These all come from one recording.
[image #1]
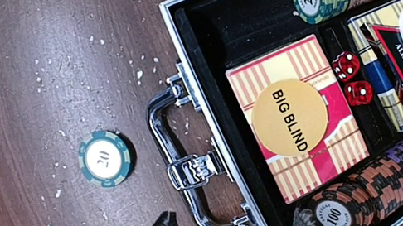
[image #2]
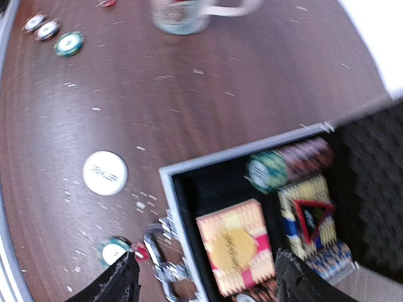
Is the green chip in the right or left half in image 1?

left

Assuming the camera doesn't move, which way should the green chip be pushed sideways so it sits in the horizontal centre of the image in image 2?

right

